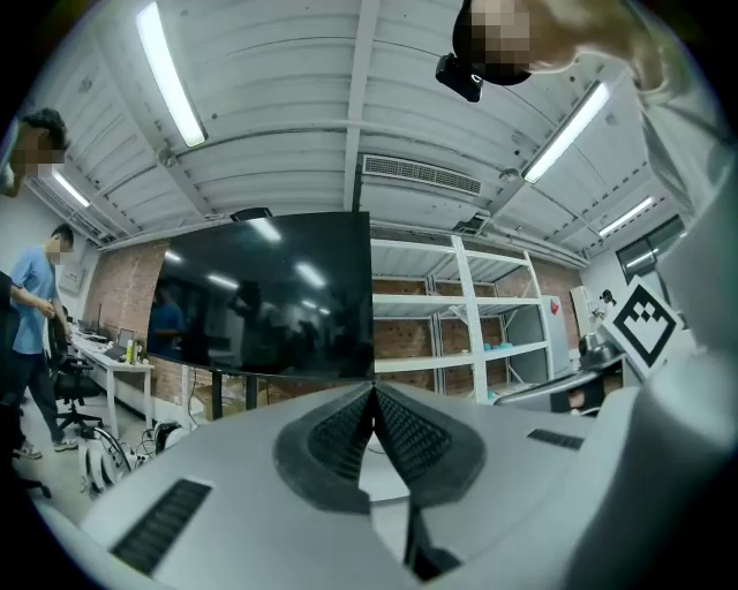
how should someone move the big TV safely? two people, upright, no pressure on the screen
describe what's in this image A fisheye gripper view of a workshop-style office with a big dark screen, white metal shelving, desks along a brick wall, and a few people standing around.
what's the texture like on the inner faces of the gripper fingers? black raised grid pattern
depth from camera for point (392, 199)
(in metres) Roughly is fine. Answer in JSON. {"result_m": 1.6}
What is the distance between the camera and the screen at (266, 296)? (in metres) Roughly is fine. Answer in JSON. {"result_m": 0.6}
